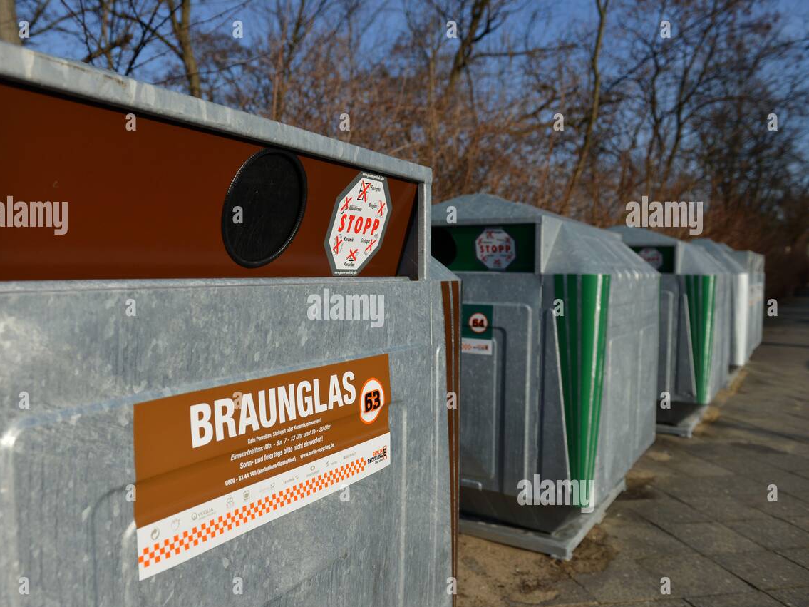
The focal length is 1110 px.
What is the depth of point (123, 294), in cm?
147.0
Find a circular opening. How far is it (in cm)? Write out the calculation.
Pixel: (263, 207)
Edge pixels: (244, 265), (284, 150)
Span in the image = √((284 − 244)² + (265 − 150)²) = 122 px
Actual span ≈ 18.2 cm
Depth = focal length × actual span ÷ span in the image = 1110 × 18.2 ÷ 122 = 165.6 cm
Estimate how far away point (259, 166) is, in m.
1.648
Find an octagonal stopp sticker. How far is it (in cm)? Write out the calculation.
Pixel: (358, 224)
Edge pixels: (340, 274), (374, 175)
Span in the image = √((374 − 340)² + (274 − 175)²) = 105 px
Actual span ≈ 17.4 cm
Depth = focal length × actual span ÷ span in the image = 1110 × 17.4 ÷ 105 = 183.9 cm
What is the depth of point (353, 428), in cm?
178.0
